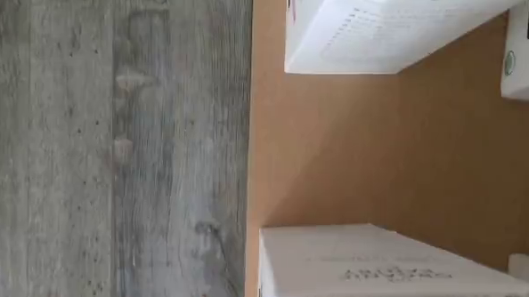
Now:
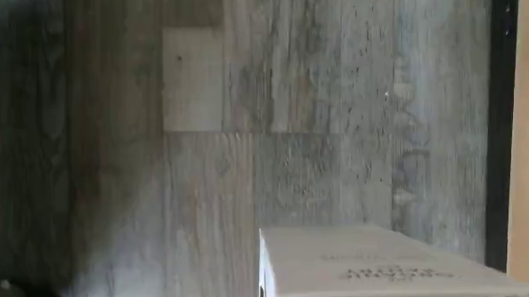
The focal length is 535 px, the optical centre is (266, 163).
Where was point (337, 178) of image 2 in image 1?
[28, 47]
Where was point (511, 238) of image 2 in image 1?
[254, 113]
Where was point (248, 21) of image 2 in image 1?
out of view
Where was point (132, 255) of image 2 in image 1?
out of view
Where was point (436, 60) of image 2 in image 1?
out of view
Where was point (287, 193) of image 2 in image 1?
out of view
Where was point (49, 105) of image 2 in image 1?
out of view
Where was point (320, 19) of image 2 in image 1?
out of view
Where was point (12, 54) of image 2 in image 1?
out of view
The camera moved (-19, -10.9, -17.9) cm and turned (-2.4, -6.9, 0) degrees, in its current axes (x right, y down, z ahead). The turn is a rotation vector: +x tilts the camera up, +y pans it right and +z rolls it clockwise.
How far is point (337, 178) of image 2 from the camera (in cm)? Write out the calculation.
Match in image 1: (28, 47)
Lens distortion: small
Without the rotation = (28, 47) rotated by (2.4, 6.9, 0) degrees = (100, 29)
Disparity in x = 100 - 337 = -237 px
Pixels from centre = 100 - 266 = -166 px
Depth = (focal length * move right - pixels from centre * move ahead) / disparity = (535 * (-19) - (-166) * (-17.9)) / (-237) = (-10165 - 2971.4) / (-237) = -13136.4 / (-237) = 55.4 cm
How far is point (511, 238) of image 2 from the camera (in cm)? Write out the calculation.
Match in image 1: (254, 113)
Lens distortion: small
Without the rotation = (254, 113) rotated by (2.4, 6.9, 0) degrees = (319, 90)
Disparity in x = 319 - 511 = -192 px
Pixels from centre = 319 - 266 = 53 px
Depth = (focal length * move right - pixels from centre * move ahead) / disparity = (535 * (-19) - 53 * (-17.9)) / (-192) = (-10165 - (-948.7)) / (-192) = -9216.3 / (-192) = 48.0 cm
